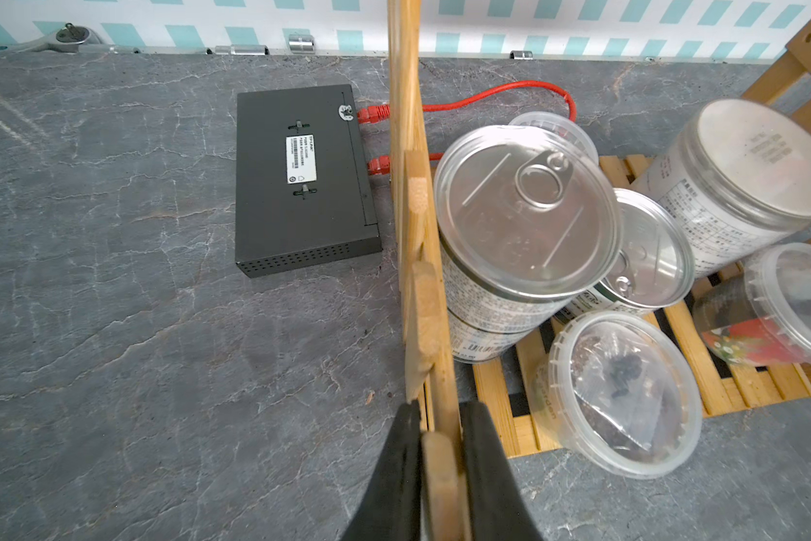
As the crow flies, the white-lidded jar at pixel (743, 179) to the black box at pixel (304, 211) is 27.3 cm.
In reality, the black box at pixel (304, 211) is 9.7 cm wide.
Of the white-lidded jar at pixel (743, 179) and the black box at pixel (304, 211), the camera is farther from the black box.
